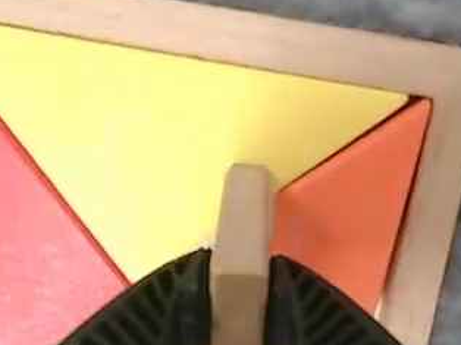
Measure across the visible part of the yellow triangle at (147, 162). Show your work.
Real span ≈ 4.9 cm
Opposite edges: (128, 277), (166, 54)
Span in pixels = √((166 - 128)² + (277 - 54)²) = 226 px
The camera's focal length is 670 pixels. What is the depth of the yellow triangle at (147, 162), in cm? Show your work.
Depth = focal length · real span / span in pixels = 670 · 4.9 / 226 = 14.5 cm
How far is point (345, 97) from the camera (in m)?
0.132
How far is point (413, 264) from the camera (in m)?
0.138
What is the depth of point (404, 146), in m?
0.133
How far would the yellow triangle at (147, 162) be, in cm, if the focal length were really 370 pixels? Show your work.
Depth = focal length · real span / span in pixels = 370 · 4.9 / 226 = 8.0 cm
